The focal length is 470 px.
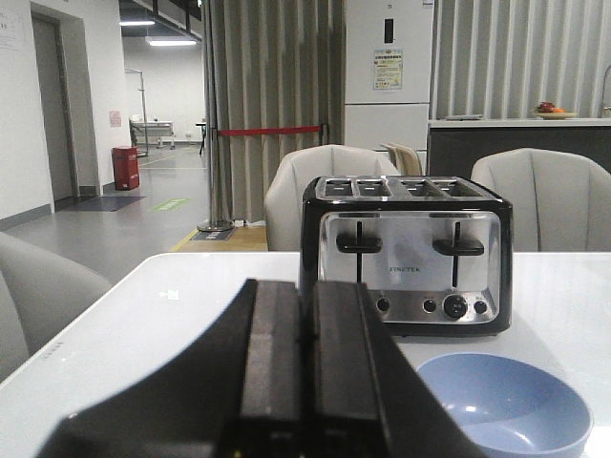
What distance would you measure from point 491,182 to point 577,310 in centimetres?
74.6

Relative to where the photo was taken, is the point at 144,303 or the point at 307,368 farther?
the point at 144,303

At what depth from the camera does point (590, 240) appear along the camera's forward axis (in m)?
1.35

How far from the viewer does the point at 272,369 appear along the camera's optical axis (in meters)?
0.08

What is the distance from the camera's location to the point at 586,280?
0.79 meters

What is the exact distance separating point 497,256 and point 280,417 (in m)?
0.54

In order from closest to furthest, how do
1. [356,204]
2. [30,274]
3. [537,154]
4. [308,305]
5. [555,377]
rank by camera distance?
1. [308,305]
2. [555,377]
3. [356,204]
4. [30,274]
5. [537,154]

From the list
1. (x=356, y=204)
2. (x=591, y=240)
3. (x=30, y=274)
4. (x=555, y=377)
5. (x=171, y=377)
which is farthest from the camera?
(x=591, y=240)

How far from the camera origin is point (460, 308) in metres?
0.57

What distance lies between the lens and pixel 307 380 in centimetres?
8.7

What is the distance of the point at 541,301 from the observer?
2.305 ft

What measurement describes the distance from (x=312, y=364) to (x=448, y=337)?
556 mm

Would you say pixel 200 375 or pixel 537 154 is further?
pixel 537 154

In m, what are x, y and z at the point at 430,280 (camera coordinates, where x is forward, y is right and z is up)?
(0.574, 0.151, -0.088)

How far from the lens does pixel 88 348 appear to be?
0.57 meters

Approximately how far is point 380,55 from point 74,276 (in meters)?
2.96

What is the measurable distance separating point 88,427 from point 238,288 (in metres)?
0.72

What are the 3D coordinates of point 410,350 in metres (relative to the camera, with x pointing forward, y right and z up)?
(0.557, 0.124, -0.169)

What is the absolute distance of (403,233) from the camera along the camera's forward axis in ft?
1.86

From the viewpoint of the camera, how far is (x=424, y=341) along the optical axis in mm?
585

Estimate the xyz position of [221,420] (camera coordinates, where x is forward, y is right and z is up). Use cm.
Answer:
(6.6, -1.2, -3.0)

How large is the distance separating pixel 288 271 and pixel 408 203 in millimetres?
347

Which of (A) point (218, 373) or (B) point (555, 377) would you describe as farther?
(B) point (555, 377)
